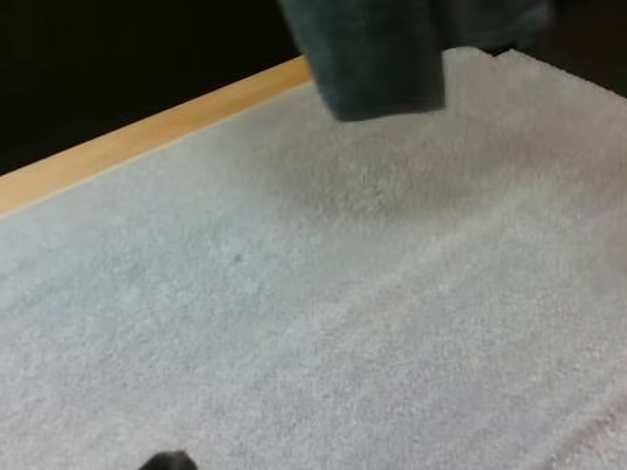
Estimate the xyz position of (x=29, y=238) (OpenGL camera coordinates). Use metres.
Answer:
(-0.200, -0.002, -0.636)

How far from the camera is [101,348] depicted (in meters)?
0.56

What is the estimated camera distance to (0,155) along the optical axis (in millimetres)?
937

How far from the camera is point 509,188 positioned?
2.150 feet

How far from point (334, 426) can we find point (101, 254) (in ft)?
0.73

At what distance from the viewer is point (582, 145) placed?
694 mm

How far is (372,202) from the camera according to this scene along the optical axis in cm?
64.9

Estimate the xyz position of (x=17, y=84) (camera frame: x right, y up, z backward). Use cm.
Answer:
(-29.6, 15.2, -90.7)

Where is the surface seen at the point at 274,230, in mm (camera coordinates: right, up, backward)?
(-28, 4, -631)

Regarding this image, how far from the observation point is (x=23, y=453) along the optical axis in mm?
500

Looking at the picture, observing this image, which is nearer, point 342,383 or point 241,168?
point 342,383

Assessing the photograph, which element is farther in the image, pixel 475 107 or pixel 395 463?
pixel 475 107

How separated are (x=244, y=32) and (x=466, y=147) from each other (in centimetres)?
41.6

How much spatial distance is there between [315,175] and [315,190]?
1.7cm

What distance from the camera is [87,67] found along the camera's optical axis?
94.0cm

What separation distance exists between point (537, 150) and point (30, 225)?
39.1cm

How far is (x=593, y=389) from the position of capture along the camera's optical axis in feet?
1.65

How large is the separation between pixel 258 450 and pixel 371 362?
0.09m

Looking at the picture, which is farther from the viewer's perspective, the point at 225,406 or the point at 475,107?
the point at 475,107

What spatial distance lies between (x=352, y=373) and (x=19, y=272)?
246 millimetres

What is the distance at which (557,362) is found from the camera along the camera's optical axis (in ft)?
1.70
